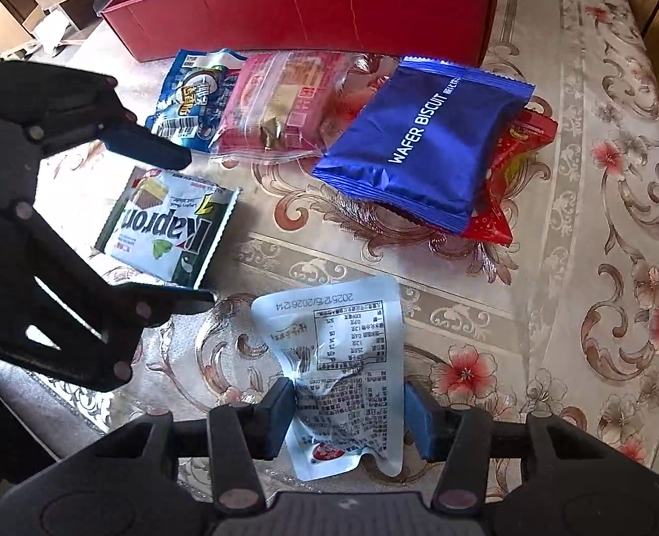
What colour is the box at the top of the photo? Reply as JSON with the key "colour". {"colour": "red"}
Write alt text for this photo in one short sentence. Black gripper fingers above a table with a floral cover and several packaged snacks.
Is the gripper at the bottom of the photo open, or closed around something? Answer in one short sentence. It is closed around a pouch.
In terms of distance from the camera, does the blue wafer biscuit bag near [424, 144] exceed the red box near [305, 8]? Reply YES or NO. NO.
Need depth of the pale blue pouch near [344, 369] from the camera. I need it in cm. Just the number. 13.6
